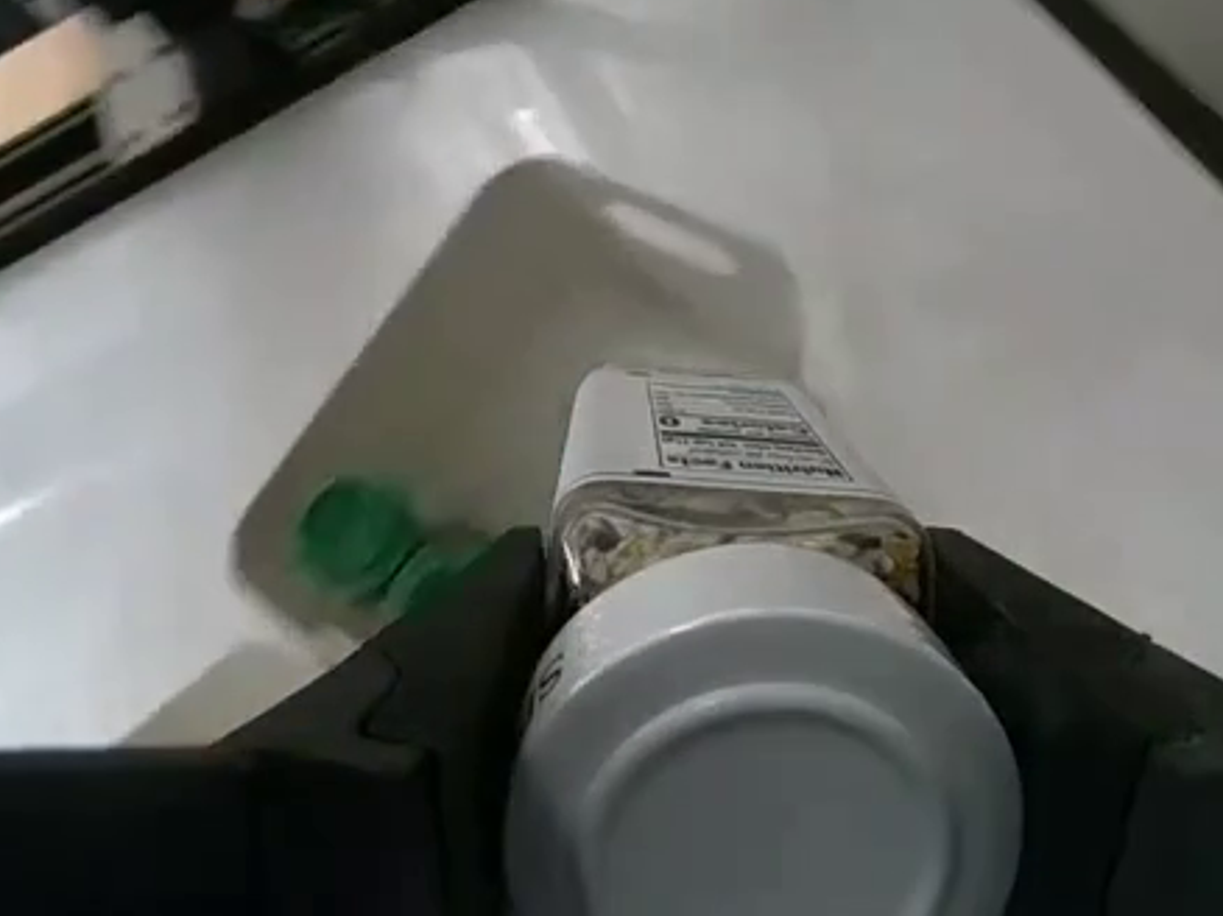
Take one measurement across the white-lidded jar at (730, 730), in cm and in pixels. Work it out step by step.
Actual size ~ 4.1 cm
Edges: (526, 730), (1001, 730)
Size in the image = 1001 - 526 = 475 px
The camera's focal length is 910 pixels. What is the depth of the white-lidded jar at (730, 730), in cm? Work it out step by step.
Distance = focal length * actual size / size in the image = 910 * 4.1 / 475 = 7.9 cm
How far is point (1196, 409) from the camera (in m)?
0.335
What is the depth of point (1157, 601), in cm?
31.3
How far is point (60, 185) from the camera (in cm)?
51.8
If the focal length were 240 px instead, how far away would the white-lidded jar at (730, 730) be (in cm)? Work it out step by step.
Distance = focal length * actual size / size in the image = 240 * 4.1 / 475 = 2.1 cm
